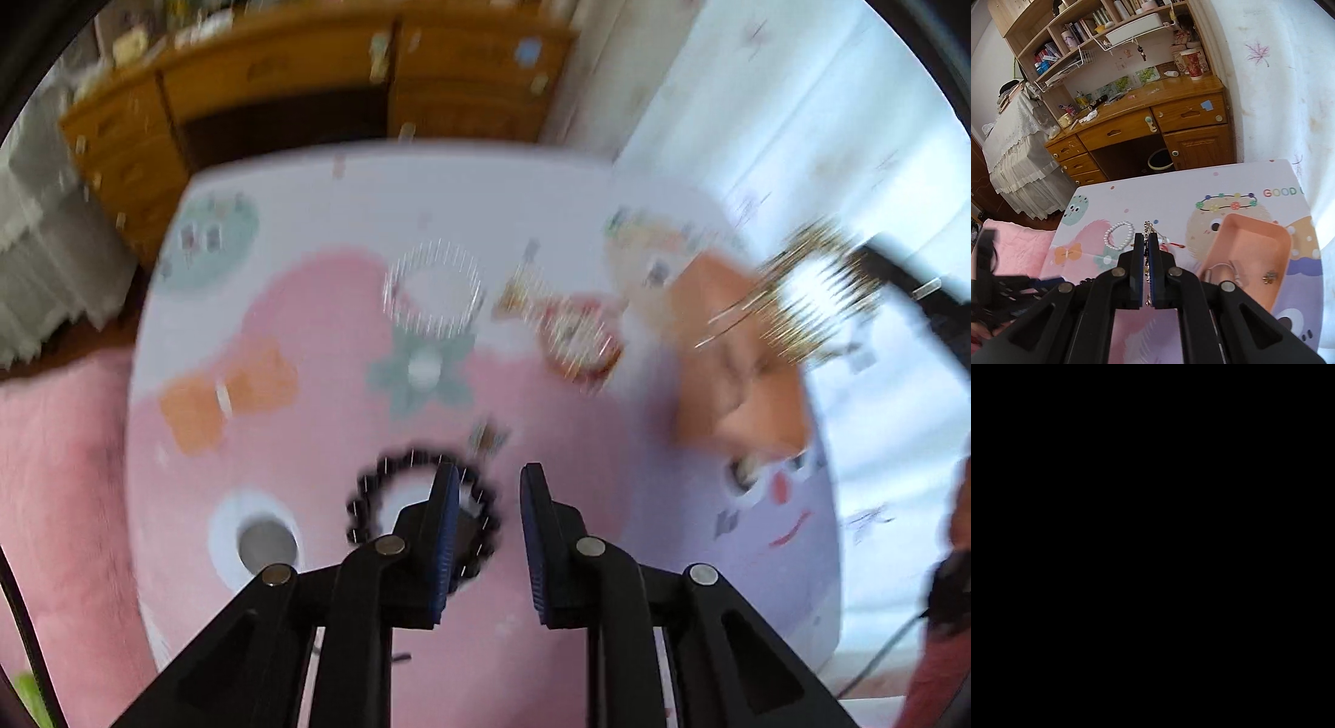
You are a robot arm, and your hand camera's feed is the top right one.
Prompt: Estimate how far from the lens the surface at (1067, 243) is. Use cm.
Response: Roughly 41.2 cm

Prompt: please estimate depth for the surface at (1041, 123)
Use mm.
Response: Roughly 1086 mm

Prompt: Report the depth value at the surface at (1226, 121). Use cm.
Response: Roughly 71.3 cm

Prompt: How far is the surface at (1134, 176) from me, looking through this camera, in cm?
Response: Roughly 149.8 cm

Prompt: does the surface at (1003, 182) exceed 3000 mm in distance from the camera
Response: No

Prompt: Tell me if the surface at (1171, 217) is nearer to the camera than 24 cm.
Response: No

